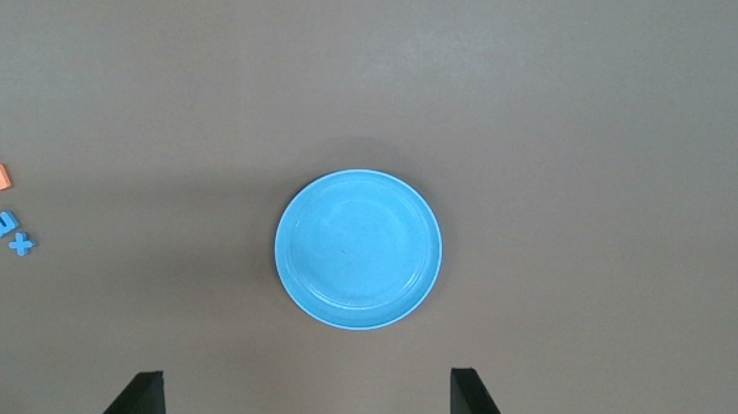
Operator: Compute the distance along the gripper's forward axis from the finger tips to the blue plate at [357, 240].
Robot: 428 millimeters
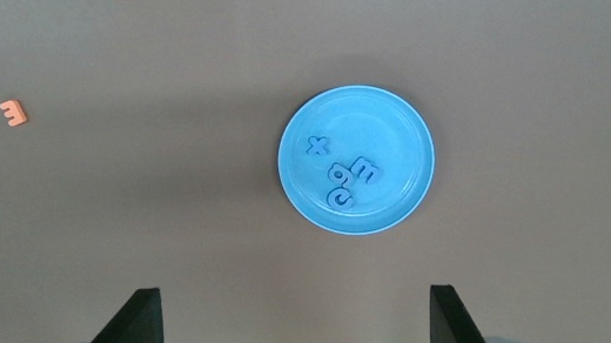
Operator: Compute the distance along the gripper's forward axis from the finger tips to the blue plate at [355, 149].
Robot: 430 millimeters
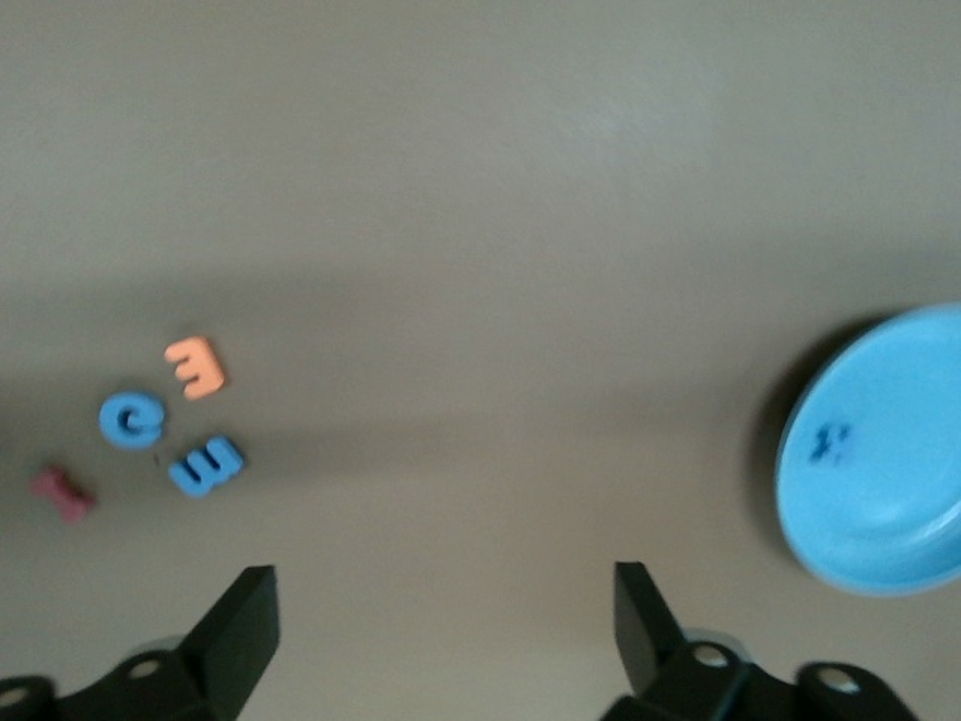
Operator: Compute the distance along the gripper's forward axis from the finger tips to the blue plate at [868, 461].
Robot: 225 millimeters
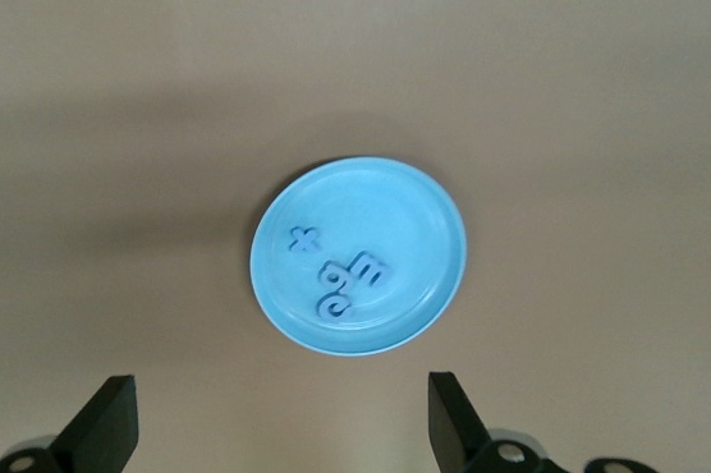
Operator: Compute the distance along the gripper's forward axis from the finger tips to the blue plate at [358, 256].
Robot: 301 millimeters
